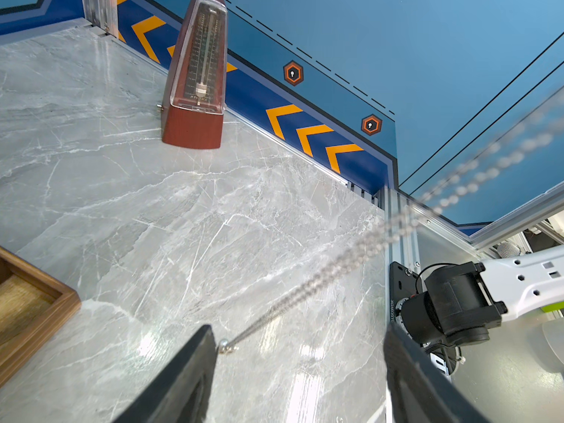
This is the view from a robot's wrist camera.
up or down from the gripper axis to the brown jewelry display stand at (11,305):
Down
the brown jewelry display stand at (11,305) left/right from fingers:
Left: 10.3 inches
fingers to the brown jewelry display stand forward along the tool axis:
3.8 inches
